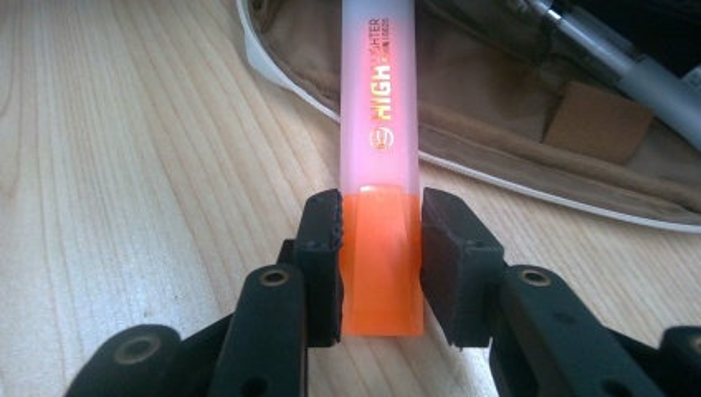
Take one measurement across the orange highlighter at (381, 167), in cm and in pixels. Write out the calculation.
Physical size ≈ 2.0 cm
Edges: (342, 169), (418, 166)
Apparent size = √((418 - 342)² + (169 - 166)²) = 76 px
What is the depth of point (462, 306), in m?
0.071
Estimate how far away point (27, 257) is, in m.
0.123
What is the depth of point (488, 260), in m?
0.068
